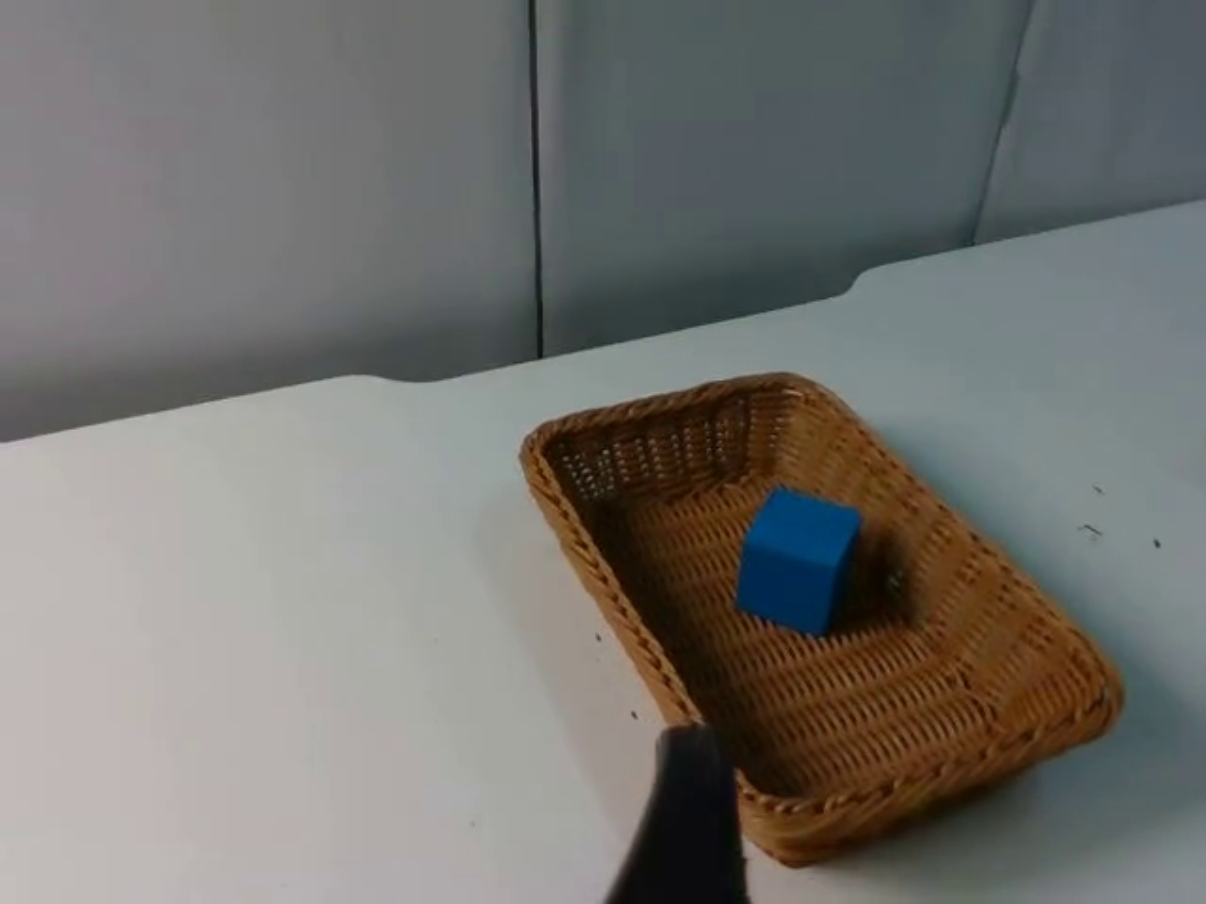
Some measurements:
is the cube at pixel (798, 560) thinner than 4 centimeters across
no
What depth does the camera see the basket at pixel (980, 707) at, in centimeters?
57.0 centimeters
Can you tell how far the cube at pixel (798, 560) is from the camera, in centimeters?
58.2 centimeters
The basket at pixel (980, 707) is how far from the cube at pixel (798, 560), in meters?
0.113 meters
